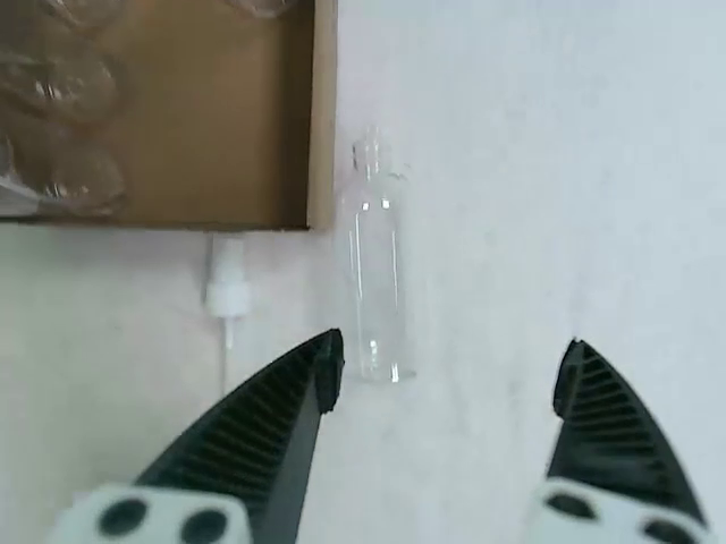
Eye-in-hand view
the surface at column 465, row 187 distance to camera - 25.6 centimetres
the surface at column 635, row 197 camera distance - 25.5 centimetres
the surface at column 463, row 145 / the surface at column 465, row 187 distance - 2.1 centimetres
